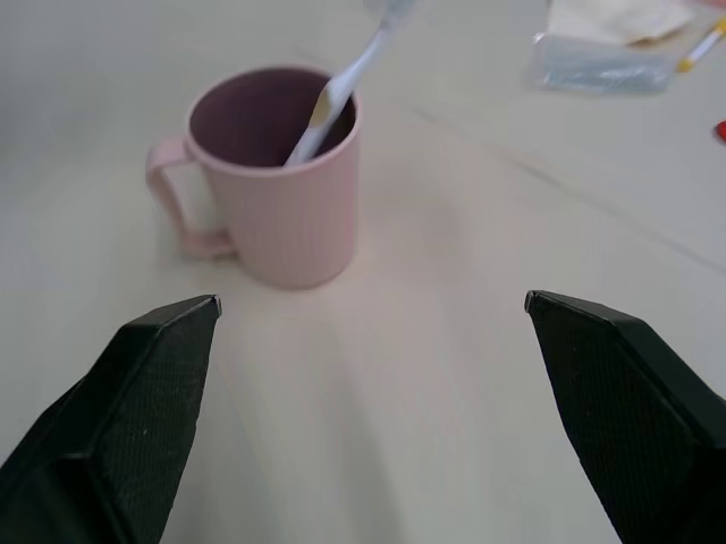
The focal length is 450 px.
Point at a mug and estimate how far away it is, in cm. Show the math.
Pixel: (288, 218)
Edge pixels: (146, 173), (356, 180)
Apparent size = √((356 - 146)² + (180 - 173)²) = 210 px
Physical size ≈ 10.1 cm
Depth = focal length × physical size / apparent size = 450 × 10.1 / 210 = 21.6 cm
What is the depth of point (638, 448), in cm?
6.5
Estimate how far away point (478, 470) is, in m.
0.206
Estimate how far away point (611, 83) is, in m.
0.375
